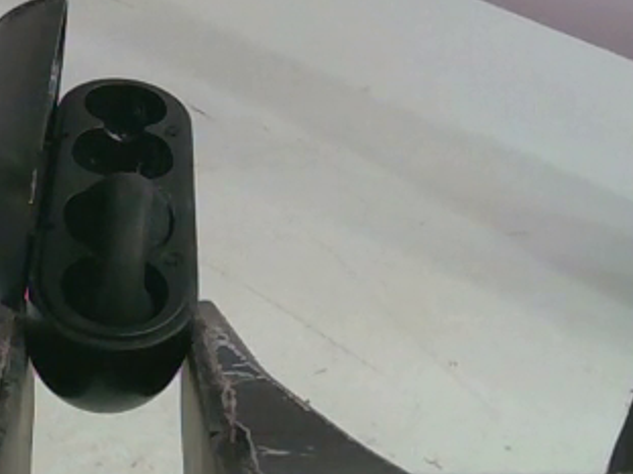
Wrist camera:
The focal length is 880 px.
> Is it the point at [112, 5] or the point at [241, 175] that's closer to the camera?
the point at [241, 175]
> What is the distance between the camera and the point at [540, 448]? Report lengths in mm.
388 millimeters
> Report the depth value at the point at [39, 306]. Report lengths in mm.
112 millimeters
> Estimate the depth separation of the point at [281, 259] relative to the point at [1, 436]. Report lengths in mm.
350 millimeters
> Estimate how far from the lens the point at [387, 306] is. Report lengths in mm.
430 millimeters
